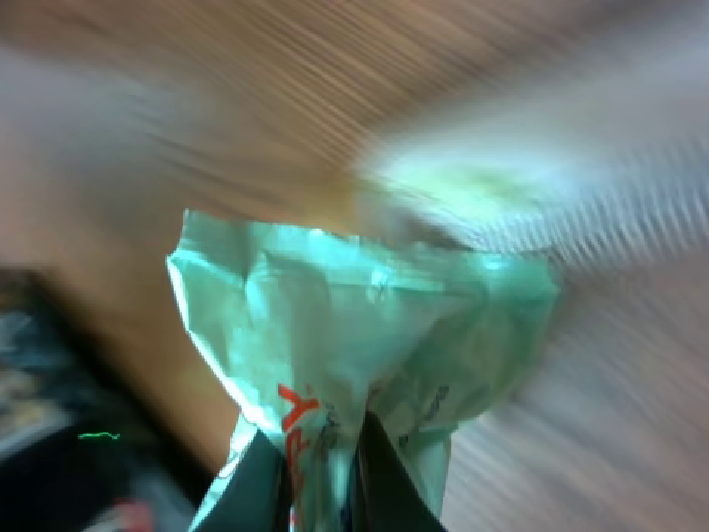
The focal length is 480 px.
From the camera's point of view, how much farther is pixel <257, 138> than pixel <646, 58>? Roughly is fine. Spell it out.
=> Seven centimetres
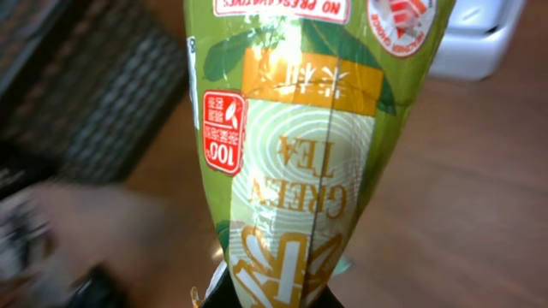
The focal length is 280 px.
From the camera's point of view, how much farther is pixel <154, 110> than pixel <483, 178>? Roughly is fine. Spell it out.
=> Twenty-two centimetres
